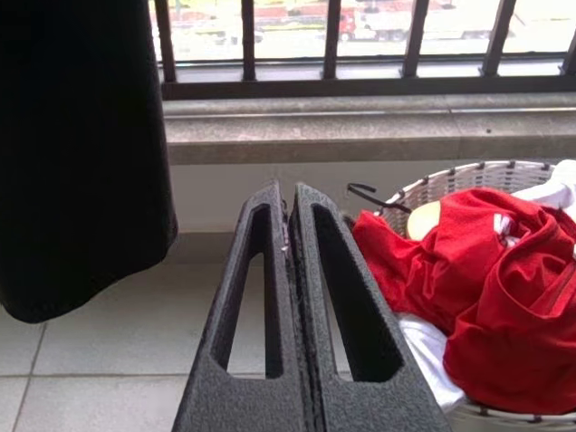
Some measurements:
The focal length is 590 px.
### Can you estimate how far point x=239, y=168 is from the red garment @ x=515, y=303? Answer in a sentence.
In the real scene, the red garment @ x=515, y=303 and point x=239, y=168 are separated by 0.547 meters, point to point.

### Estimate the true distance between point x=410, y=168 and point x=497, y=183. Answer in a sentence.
A string stretched from point x=410, y=168 to point x=497, y=183 would measure 0.198 meters.

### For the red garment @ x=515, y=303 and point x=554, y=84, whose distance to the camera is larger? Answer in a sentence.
Of the red garment @ x=515, y=303 and point x=554, y=84, the one sitting further away is point x=554, y=84.

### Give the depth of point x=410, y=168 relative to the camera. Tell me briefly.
Point x=410, y=168 has a depth from the camera of 0.966 meters.

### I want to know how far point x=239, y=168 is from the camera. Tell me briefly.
Point x=239, y=168 lies at roughly 0.950 meters from the camera.

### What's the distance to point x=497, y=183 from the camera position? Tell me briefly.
The range from the camera to point x=497, y=183 is 0.786 meters.

